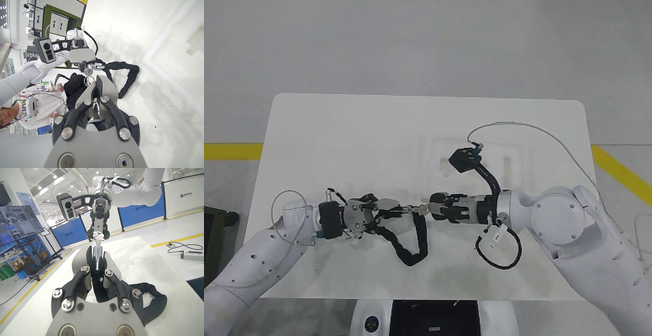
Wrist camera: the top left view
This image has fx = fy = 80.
real distance point (163, 101) to the keyhole at pixel (87, 71) (cm):
21.8
point (178, 81) camera distance (cm):
14.6
the keyhole at pixel (87, 71) depth from viewpoint (cm):
16.2
point (163, 101) observed depth (cm):
19.9
point (61, 91) z distance from camera (cm):
86.9
which farther point (156, 61) vs point (34, 88):
point (34, 88)
